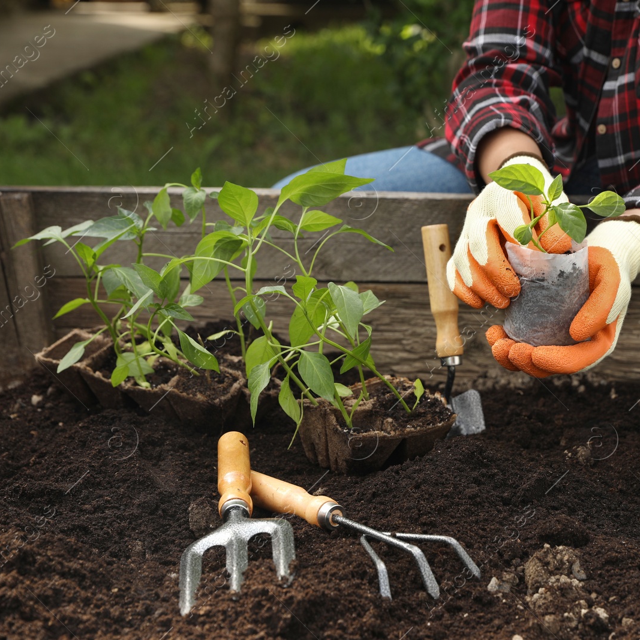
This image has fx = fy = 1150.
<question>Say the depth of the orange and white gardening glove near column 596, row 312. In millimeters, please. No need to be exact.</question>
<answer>879</answer>
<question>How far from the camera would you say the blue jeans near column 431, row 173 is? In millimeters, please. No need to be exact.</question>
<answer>1218</answer>
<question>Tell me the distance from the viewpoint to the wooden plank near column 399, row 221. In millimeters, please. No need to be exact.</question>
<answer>1123</answer>
